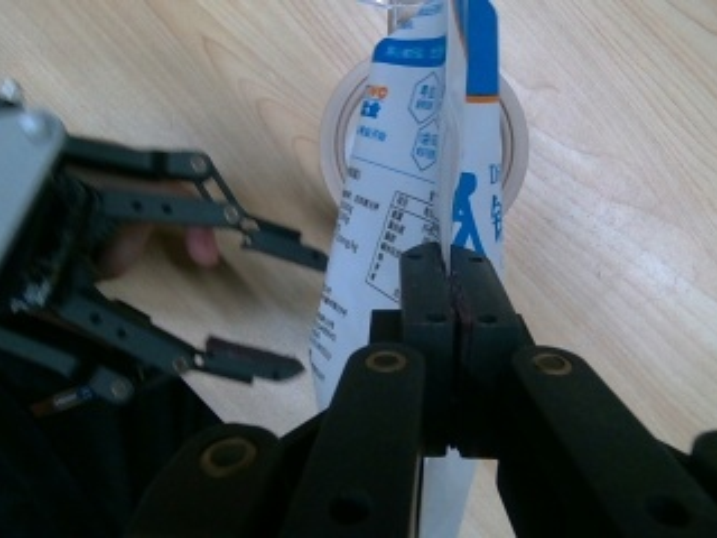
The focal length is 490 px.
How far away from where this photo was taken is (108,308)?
0.611ft

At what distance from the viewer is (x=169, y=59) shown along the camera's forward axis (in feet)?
0.92

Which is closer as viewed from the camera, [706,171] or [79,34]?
[706,171]

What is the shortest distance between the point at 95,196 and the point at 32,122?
55mm

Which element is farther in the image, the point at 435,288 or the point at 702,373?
the point at 702,373

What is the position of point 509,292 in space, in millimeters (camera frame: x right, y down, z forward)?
(86, 13, 271)

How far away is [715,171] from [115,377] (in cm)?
31.9

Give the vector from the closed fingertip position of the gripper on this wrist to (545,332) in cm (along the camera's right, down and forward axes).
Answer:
(8.9, 3.0, 15.9)

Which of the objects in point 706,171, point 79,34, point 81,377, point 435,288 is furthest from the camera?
point 79,34

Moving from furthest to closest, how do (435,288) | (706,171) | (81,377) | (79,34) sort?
(79,34) → (706,171) → (81,377) → (435,288)

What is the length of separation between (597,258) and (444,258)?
7.60 inches

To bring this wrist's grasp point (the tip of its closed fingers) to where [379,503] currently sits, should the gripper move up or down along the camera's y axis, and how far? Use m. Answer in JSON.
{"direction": "down", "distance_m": 0.017}

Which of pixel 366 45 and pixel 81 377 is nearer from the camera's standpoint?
pixel 81 377

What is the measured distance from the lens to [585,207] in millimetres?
267

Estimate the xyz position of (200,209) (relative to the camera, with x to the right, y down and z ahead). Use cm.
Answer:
(-5.9, -2.2, 18.9)

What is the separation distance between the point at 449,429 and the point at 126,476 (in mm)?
301

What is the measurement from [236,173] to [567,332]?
0.683ft

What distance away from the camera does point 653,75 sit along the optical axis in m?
0.26

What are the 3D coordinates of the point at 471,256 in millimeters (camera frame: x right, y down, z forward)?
(26, -3, 111)

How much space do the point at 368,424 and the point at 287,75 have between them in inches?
10.01

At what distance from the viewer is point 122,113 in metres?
0.28

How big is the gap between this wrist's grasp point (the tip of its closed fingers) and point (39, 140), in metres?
0.11

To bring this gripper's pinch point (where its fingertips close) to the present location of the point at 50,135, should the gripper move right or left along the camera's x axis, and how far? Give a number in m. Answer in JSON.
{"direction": "left", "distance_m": 0.097}

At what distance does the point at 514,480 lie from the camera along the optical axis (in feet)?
0.24

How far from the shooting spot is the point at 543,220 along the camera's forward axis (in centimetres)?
26.9

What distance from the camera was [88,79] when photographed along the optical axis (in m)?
0.28

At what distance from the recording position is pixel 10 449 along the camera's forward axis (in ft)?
0.94
